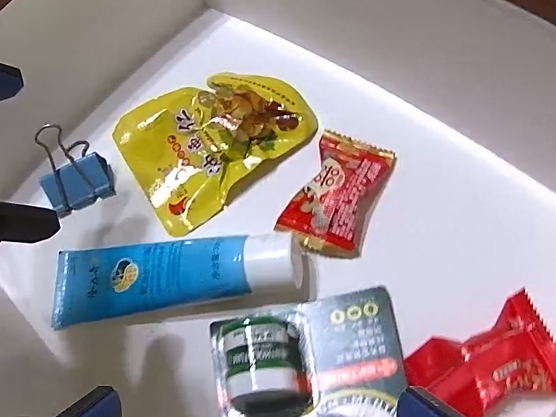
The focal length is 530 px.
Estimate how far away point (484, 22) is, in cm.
19.2
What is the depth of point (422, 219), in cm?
26.1
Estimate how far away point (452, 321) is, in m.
0.239
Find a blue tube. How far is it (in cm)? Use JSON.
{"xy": [100, 283], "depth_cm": 27.7}
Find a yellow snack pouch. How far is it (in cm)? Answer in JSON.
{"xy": [190, 143], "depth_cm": 29.5}
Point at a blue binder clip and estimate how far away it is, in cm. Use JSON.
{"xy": [73, 185], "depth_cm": 30.4}
